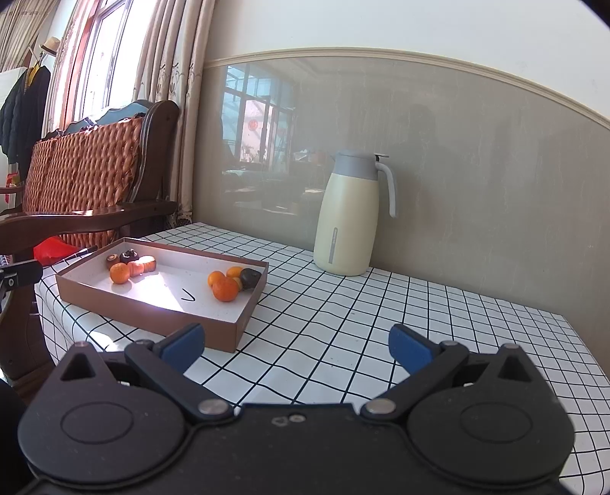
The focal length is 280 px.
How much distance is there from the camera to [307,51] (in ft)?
2.11

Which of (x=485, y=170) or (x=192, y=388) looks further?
(x=485, y=170)

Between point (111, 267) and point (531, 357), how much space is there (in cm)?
81.1

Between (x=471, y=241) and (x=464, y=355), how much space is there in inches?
25.72

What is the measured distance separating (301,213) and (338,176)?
0.695 ft

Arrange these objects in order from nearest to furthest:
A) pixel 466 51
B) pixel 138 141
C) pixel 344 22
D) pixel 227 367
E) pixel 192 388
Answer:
pixel 192 388 → pixel 227 367 → pixel 466 51 → pixel 344 22 → pixel 138 141

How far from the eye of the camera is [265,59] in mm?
697

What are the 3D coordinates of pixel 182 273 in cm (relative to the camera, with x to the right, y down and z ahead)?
(-22.6, 2.9, 52.4)

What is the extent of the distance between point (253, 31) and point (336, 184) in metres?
0.64

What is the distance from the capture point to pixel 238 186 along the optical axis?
842 millimetres

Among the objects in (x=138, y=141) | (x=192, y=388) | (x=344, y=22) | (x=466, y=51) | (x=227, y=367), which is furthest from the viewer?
(x=138, y=141)

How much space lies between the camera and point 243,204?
2.786 ft

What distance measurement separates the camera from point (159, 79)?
30.32 inches

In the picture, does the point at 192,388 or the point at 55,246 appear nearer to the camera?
the point at 192,388

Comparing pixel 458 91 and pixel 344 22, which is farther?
pixel 344 22

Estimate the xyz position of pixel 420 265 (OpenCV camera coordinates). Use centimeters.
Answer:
(30.8, 1.6, 67.5)

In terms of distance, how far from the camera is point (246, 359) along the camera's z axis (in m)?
0.34

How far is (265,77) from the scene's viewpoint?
0.71 meters

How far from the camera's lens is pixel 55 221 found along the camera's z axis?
476 mm

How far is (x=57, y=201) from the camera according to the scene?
963mm

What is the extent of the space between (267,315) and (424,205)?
46.3 centimetres

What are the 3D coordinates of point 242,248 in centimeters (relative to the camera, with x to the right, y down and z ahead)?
(-14.2, -2.7, 71.3)

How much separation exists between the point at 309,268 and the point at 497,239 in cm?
47.7
